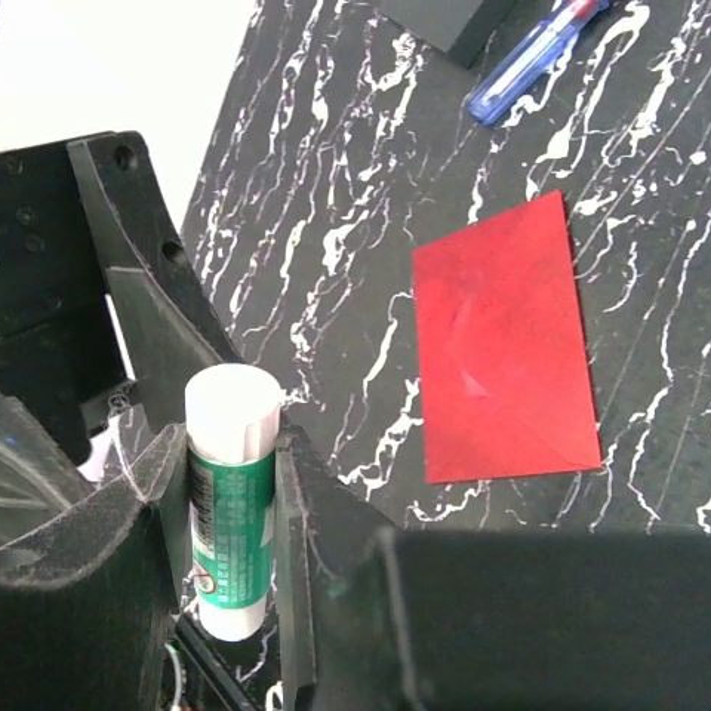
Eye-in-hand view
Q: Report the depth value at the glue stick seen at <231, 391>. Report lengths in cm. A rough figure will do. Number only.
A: 13
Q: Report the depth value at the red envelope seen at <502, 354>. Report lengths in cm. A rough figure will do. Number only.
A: 39
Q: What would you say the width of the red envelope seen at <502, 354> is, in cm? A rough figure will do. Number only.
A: 10
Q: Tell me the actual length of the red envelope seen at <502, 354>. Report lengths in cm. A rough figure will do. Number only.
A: 16
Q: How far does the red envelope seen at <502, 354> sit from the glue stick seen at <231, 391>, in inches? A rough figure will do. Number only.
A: 12
